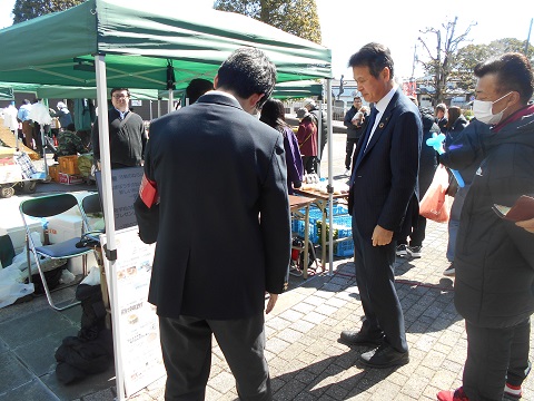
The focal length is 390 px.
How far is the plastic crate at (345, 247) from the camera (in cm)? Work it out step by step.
Edge pixels: (334, 247), (353, 247)
Physical size ~ 25.9 cm
Size in the image = 353 - 334 = 19 px
Distance = focal length * physical size / size in the image = 390 * 25.9 / 19 = 531.6 cm
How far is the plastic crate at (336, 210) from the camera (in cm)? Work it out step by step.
Edge pixels: (327, 211), (347, 209)
Physical size ~ 31.1 cm
Size in the image = sqrt((347 - 327)**2 + (211 - 209)**2) = 20 px
Distance = focal length * physical size / size in the image = 390 * 31.1 / 20 = 606.5 cm
